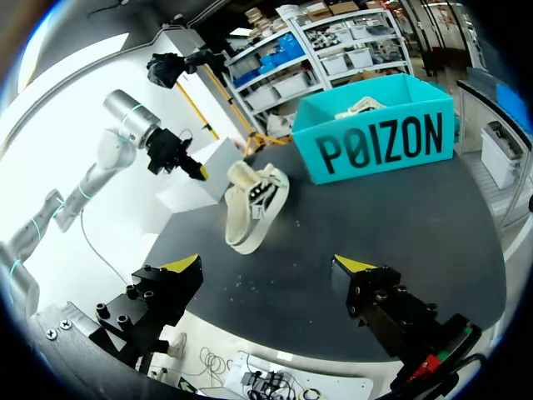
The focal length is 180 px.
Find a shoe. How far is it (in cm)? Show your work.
Position in the image: (254, 204)
Edges: (248, 254), (260, 170)
Apparent size = √((260 − 248)² + (254 − 170)²) = 85 px
Real size ≈ 21.1 cm
Distance = focal length × real size ÷ apparent size = 180 × 21.1 ÷ 85 = 44.7 cm
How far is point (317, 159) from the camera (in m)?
0.387
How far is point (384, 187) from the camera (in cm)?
32.2
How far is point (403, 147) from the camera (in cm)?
28.7
